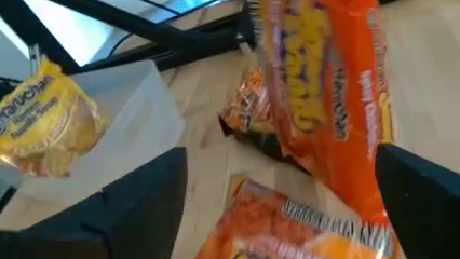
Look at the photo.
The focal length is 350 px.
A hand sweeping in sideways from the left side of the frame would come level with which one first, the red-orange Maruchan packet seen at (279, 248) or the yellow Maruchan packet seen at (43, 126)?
the yellow Maruchan packet
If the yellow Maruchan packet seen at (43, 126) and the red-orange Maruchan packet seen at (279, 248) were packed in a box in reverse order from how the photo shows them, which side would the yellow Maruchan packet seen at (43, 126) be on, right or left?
right
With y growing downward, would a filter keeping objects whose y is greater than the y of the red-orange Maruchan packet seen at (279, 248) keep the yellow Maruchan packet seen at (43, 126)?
no
